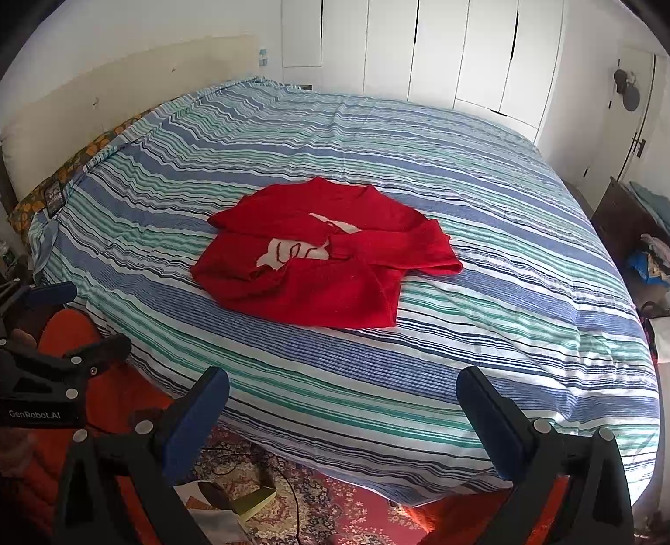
[request] Guess how far the point at column 268, row 105 is from the lens. Answer in a sentence.
[reply] It's roughly 113.4 cm from the lens.
[request] Say which is nearer to the lens: the point at column 240, row 75 or the point at column 416, row 372. Answer in a sentence.
[reply] The point at column 416, row 372 is the nearer one.
[request] How far into the scene is the point at column 291, row 123, counting from the camera? Tell me briefly.
[reply] Around 92.8 cm.
